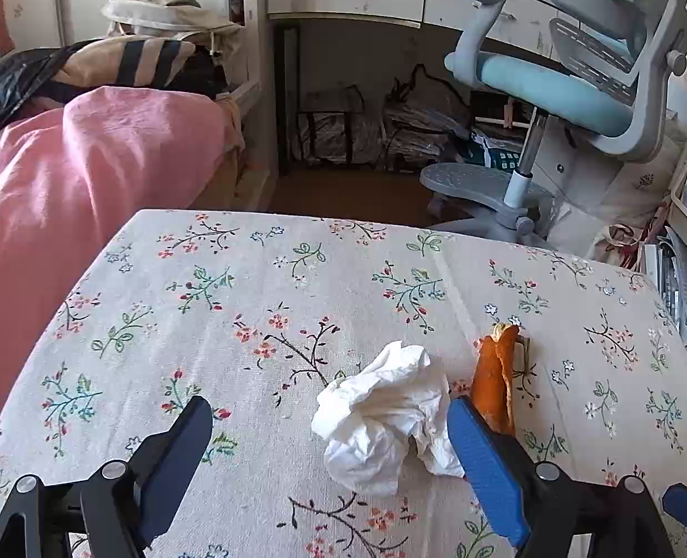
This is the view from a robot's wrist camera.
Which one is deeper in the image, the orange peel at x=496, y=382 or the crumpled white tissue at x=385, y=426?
orange peel

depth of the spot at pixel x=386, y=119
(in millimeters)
1179

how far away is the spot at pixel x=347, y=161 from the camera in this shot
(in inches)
48.3

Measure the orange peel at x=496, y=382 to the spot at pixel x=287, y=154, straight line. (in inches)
46.0

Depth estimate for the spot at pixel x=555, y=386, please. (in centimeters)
16.5

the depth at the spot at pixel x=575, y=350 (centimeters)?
18.3

